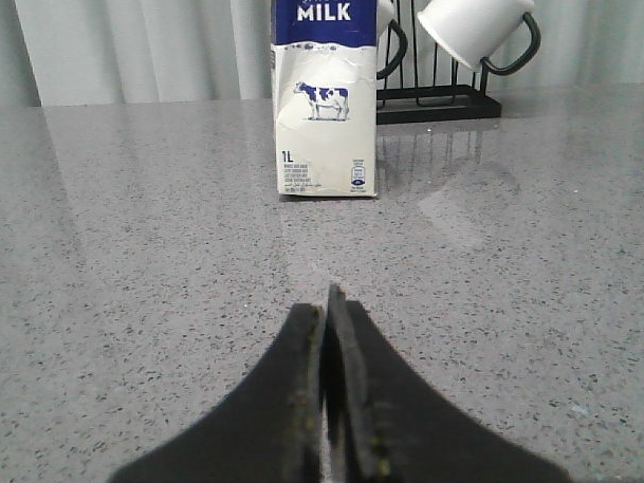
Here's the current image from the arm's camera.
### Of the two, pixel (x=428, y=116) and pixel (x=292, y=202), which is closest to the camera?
pixel (x=292, y=202)

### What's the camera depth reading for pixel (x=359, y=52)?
about 13.5 inches

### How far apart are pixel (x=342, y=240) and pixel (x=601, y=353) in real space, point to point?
about 6.3 inches

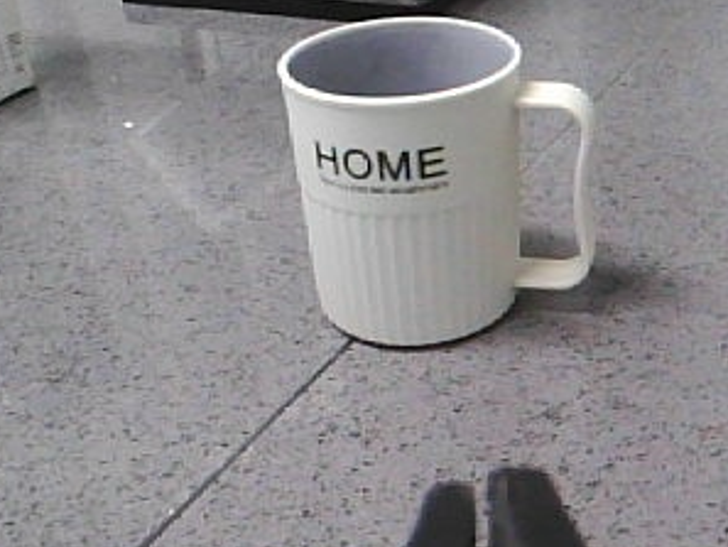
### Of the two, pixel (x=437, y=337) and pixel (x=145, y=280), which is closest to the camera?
pixel (x=437, y=337)

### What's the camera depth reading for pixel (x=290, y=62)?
about 16.3 inches

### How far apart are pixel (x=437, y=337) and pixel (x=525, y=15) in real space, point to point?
about 14.1 inches

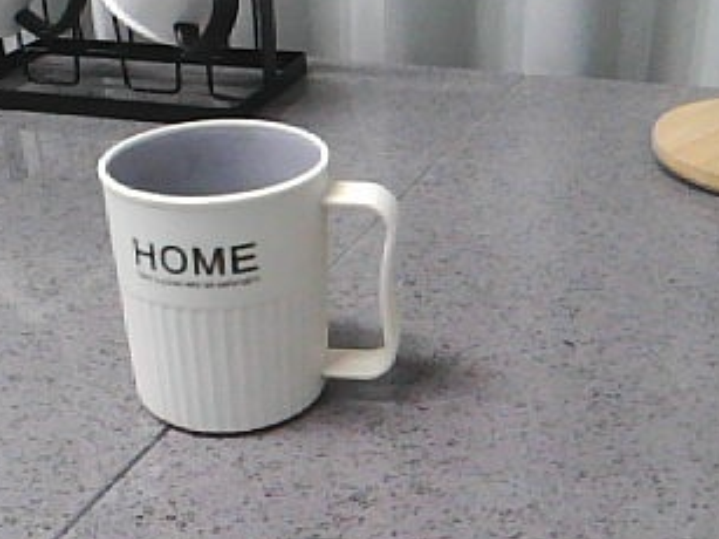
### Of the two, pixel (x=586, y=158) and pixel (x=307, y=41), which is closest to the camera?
pixel (x=586, y=158)

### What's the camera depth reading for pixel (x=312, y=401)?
about 17.2 inches

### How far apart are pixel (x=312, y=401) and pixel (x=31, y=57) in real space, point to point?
about 21.0 inches

